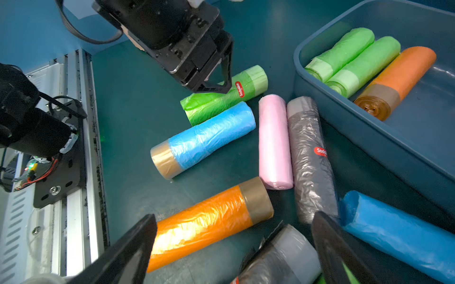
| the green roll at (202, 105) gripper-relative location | left by 45 mm, up by 14 mm and forward by 187 mm |
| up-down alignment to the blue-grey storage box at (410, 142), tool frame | up by 10 mm |
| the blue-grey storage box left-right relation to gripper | right |
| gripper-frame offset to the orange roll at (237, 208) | right by 7 mm, down by 59 mm and forward by 63 mm |
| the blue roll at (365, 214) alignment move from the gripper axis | right by 133 mm and down by 49 mm |
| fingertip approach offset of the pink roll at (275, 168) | 101 mm |
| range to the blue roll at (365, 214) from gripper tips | 150 mm |
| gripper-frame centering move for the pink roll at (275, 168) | right by 56 mm and down by 35 mm |
